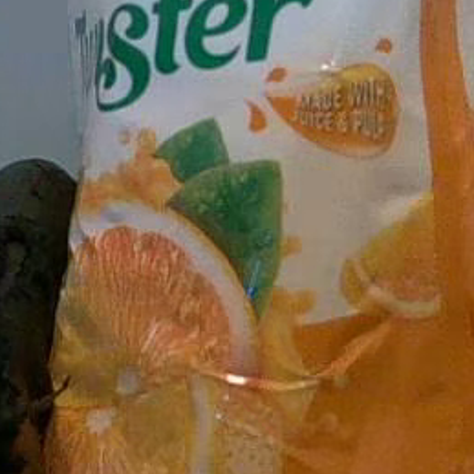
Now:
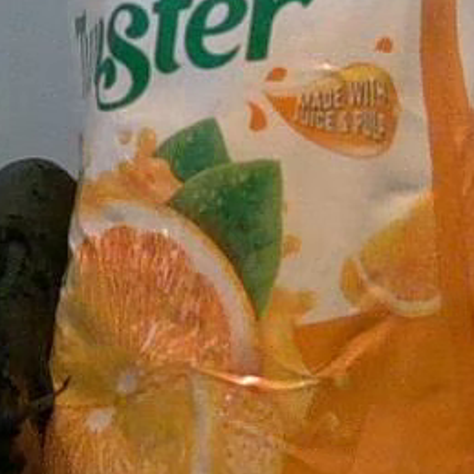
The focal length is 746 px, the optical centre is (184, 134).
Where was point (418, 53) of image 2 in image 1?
moved
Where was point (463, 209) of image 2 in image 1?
on the gripper
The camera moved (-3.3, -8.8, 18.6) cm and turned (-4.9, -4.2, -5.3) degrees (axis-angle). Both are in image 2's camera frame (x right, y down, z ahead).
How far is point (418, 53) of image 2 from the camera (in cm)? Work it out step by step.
Match in image 1: it moved, so can't triangulate
Depth: about 6.8 cm
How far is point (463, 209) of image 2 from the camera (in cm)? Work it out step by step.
Match in image 1: it moves with the camera, so can't triangulate
Depth: about 6.8 cm
